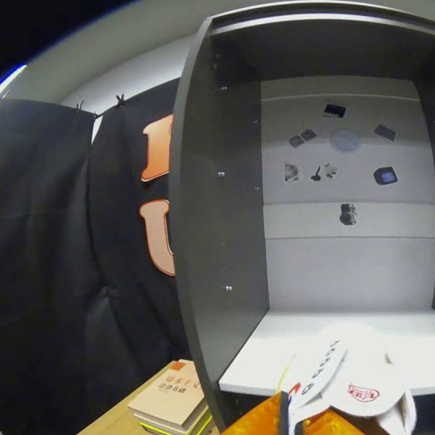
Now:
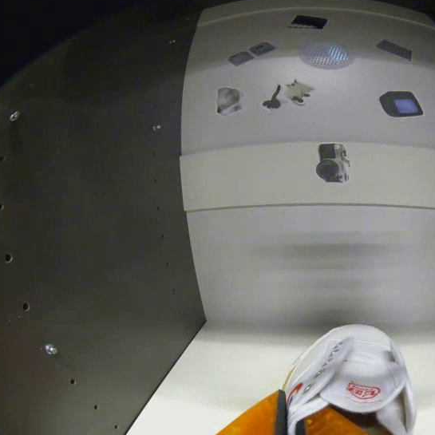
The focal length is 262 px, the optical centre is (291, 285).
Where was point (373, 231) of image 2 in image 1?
[370, 252]
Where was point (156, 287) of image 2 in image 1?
[253, 277]
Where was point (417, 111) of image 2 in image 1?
[394, 179]
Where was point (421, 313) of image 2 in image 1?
[402, 301]
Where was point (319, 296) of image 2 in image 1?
[341, 290]
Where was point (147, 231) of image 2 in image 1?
[252, 246]
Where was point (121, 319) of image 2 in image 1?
[243, 287]
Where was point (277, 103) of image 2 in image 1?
[318, 177]
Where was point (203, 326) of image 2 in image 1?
[269, 309]
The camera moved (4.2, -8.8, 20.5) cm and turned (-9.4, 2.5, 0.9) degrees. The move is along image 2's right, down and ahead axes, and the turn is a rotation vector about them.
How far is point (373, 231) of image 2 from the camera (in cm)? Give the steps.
Match in image 1: (370, 252)
Lens distortion: too large to triangulate
Depth ~ 25.4 cm
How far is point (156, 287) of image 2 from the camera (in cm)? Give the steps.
Match in image 1: (253, 277)
Lens distortion: too large to triangulate
Depth ~ 21.8 cm
